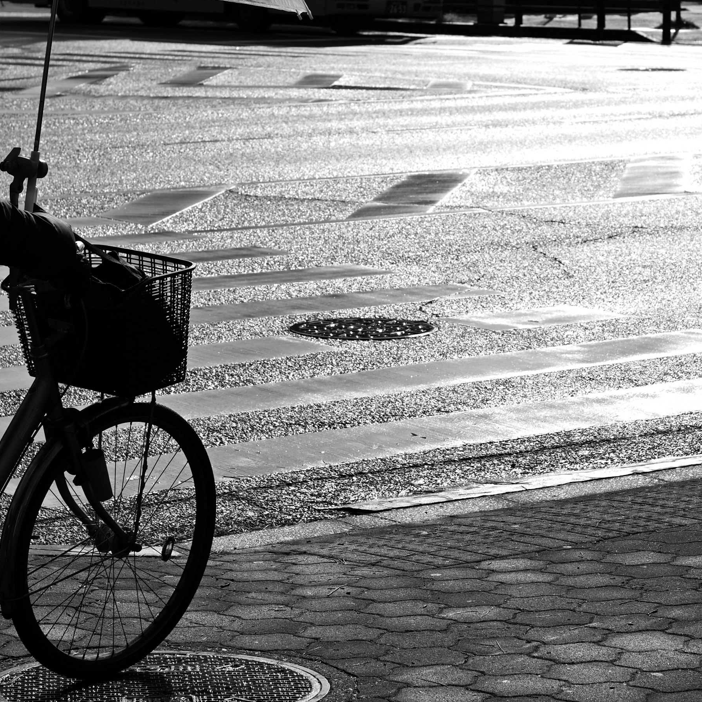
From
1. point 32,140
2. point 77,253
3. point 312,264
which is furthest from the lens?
point 32,140

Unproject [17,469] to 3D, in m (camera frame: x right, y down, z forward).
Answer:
(-1.06, 0.38, 6.89)

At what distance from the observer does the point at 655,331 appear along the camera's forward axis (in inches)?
411

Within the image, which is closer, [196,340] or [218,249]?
[196,340]

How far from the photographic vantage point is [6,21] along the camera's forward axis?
46240 mm

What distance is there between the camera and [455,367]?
9519 mm

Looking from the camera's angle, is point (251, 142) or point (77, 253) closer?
point (77, 253)

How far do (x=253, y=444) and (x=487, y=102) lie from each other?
54.3 feet

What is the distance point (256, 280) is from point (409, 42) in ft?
90.4

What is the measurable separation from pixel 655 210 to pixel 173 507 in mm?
9589

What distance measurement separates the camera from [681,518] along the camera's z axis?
7.03 metres

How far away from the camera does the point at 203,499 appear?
18.1 ft

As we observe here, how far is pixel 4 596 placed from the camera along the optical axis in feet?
16.3

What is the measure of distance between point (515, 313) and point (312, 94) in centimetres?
1450

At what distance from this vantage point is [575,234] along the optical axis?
13.6 meters

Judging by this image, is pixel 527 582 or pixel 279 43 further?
pixel 279 43

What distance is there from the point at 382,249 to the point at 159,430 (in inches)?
297

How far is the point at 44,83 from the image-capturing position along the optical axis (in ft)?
16.8

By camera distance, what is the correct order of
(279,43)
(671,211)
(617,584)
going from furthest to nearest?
(279,43) > (671,211) > (617,584)

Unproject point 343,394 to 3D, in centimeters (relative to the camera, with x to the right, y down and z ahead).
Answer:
(-3, 18, 889)

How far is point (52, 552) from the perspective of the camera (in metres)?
5.21

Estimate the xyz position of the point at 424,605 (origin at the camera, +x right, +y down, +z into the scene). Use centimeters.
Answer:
(20, 69, 598)

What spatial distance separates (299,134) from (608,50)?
17555 millimetres
